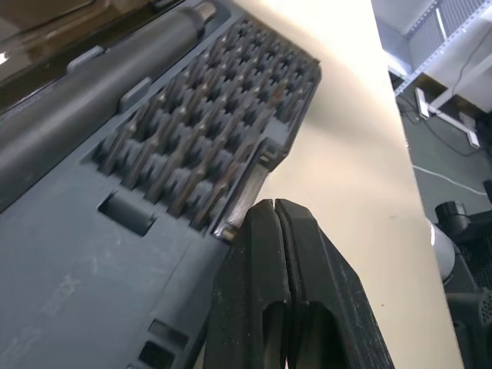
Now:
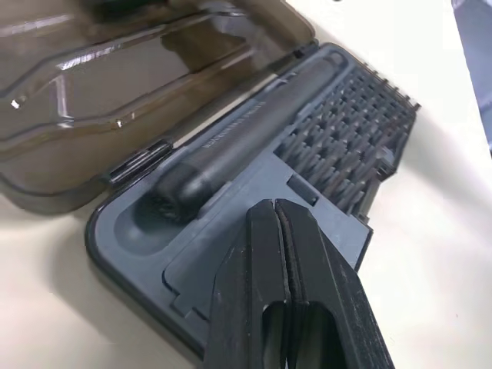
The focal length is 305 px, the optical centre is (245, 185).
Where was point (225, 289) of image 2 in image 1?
on the gripper
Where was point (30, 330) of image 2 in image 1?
out of view
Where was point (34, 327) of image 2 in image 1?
out of view
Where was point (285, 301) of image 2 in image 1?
on the gripper
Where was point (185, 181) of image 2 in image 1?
out of view
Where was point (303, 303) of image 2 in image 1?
on the gripper
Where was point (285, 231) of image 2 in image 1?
on the gripper
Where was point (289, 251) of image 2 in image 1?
on the gripper
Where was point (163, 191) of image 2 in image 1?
out of view
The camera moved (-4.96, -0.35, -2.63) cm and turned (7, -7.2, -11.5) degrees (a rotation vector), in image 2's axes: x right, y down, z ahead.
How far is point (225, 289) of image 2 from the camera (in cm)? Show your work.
Same point in image 1: it moves with the camera, so can't triangulate
Depth by eye ≈ 6.2 cm
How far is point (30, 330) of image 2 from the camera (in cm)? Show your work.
Same point in image 1: out of view, so can't triangulate
Depth by eye ≈ 8.1 cm
